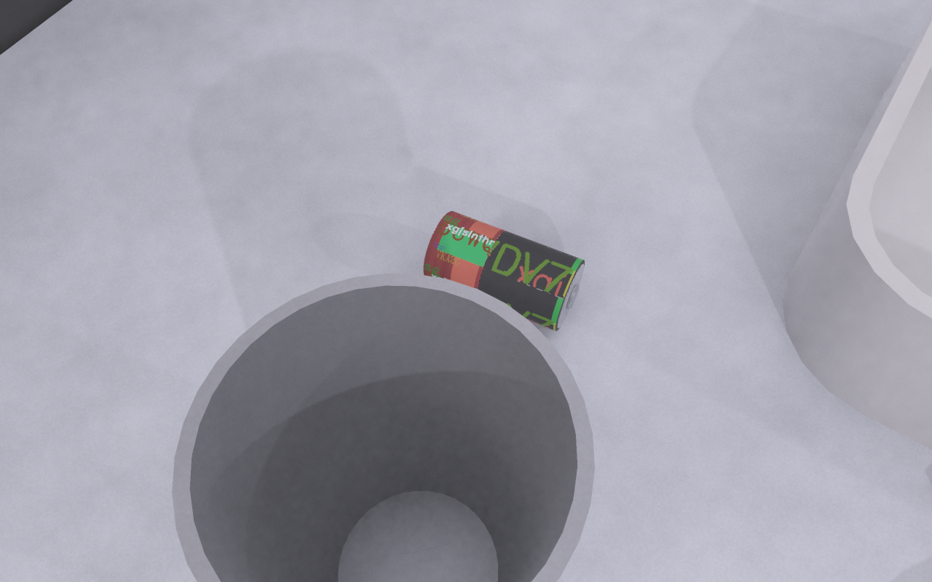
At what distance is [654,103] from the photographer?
320 millimetres

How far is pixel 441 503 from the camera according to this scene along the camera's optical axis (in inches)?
8.72

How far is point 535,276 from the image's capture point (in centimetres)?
24.1

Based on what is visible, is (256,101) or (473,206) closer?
(473,206)

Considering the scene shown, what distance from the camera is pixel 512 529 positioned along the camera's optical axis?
18.9 centimetres

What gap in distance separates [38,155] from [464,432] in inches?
9.11

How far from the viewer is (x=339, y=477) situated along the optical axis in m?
0.20

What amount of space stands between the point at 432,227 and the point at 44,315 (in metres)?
0.14

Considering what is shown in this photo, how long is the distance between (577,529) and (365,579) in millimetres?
108

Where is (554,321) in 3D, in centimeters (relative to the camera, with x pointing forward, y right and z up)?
(24.3, 2.9, -1.0)

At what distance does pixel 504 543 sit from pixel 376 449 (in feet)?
0.14

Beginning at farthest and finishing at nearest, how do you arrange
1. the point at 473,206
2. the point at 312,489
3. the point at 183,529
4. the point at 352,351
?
the point at 473,206 > the point at 312,489 > the point at 352,351 > the point at 183,529

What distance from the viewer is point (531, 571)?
0.459 feet

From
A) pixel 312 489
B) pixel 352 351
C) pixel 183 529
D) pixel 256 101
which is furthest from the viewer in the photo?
pixel 256 101

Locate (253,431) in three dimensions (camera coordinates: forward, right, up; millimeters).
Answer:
(153, -44, -29)

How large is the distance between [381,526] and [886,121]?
20.3 cm

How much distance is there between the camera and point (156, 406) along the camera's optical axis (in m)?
0.24

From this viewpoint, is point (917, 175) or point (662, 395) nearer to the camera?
point (662, 395)

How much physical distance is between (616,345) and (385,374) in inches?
4.25

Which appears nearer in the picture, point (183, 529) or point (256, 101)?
point (183, 529)

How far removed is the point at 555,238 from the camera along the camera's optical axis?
0.920 ft

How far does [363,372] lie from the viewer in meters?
0.17

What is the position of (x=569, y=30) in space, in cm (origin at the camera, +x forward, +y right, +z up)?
(34.7, 4.9, 12.2)
